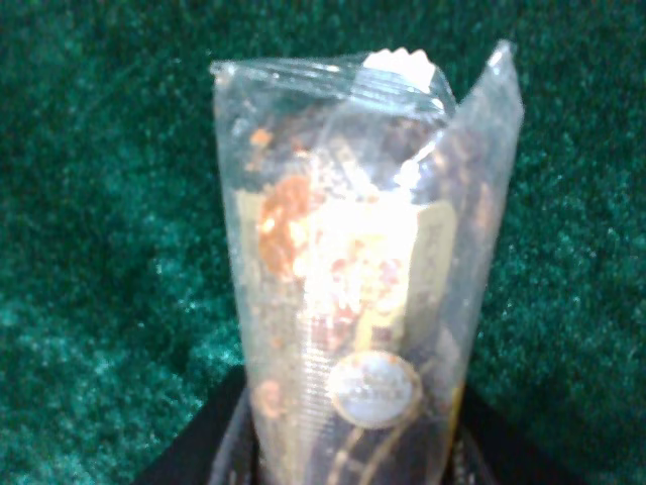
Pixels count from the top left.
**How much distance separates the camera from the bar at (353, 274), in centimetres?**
Roughly 7.8 centimetres from the viewpoint.

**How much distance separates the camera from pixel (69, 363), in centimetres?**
Roughly 11.5 centimetres from the viewpoint.

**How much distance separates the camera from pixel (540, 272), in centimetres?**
Roughly 12.1 centimetres from the viewpoint.

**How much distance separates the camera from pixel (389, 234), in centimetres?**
Roughly 7.7 centimetres from the viewpoint.

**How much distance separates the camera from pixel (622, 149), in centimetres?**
Roughly 11.8 centimetres from the viewpoint.

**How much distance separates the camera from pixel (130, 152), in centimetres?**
Roughly 10.9 centimetres from the viewpoint.

